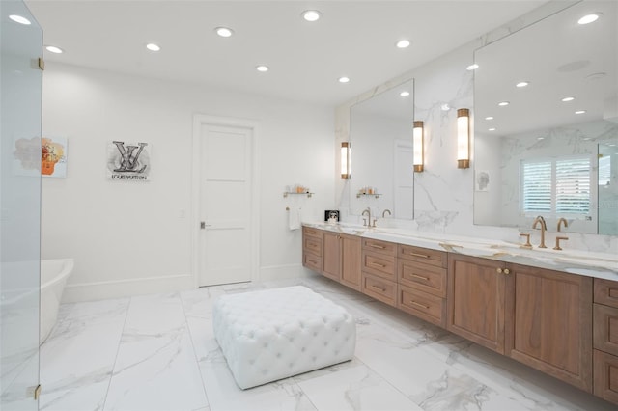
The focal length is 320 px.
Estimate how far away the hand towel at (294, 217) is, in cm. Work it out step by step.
Edge pixels: (293, 208), (294, 230)
Actual size ≈ 34.2 cm
Size in pixels = √((294 - 293)² + (230 - 208)²) = 22 px
Distance = focal length · actual size / size in pixels = 320 · 34.2 / 22 = 497.5 cm
